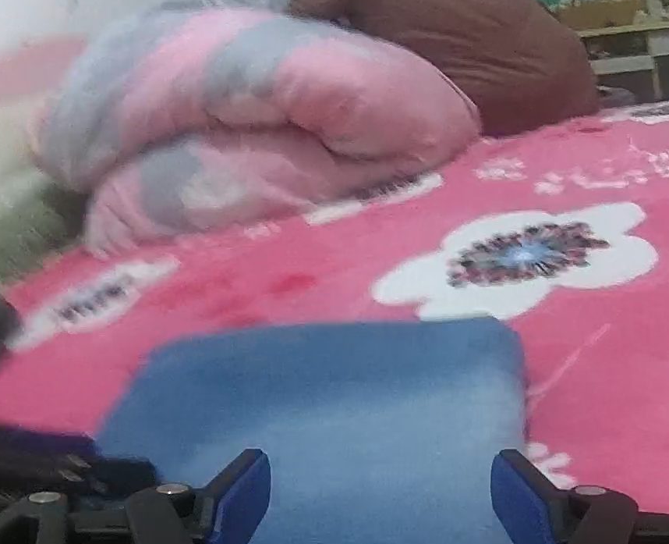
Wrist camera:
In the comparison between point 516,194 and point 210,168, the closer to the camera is point 516,194.
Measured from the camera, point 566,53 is 110 cm away.
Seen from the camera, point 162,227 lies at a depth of 98 cm.
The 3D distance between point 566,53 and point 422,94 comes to 42 cm.
